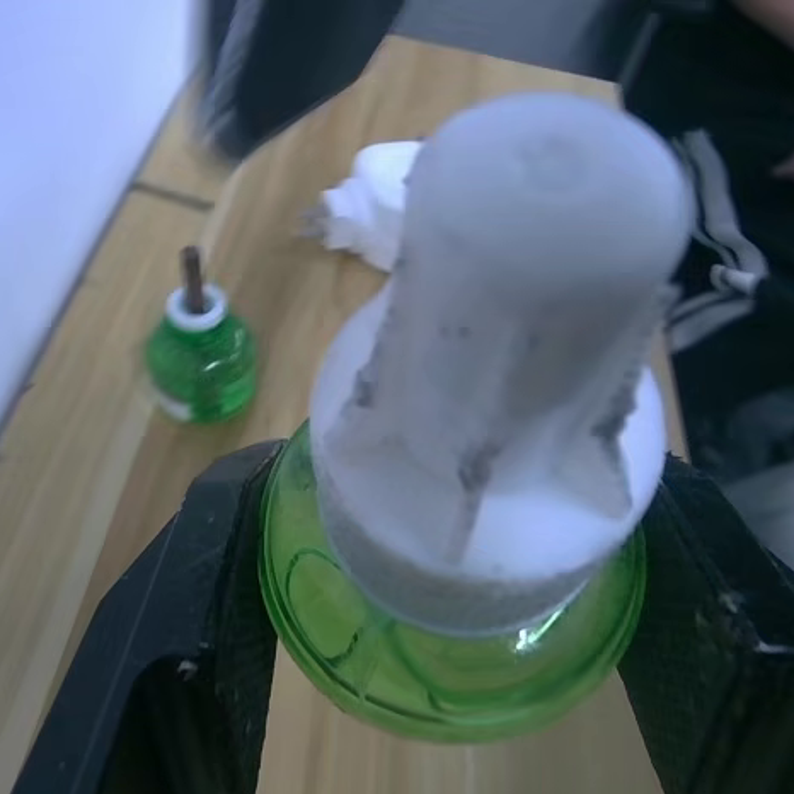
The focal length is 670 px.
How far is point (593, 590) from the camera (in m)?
0.068
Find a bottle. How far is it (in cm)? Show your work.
Location: (201, 350)
Edges: (152, 334), (251, 334)
Size in pixels = 251 - 152 = 99 px
True size ~ 3.7 cm
Depth = focal length * true size / size in pixels = 670 * 3.7 / 99 = 25.0 cm
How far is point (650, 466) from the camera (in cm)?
6.1
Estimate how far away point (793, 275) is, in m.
0.780
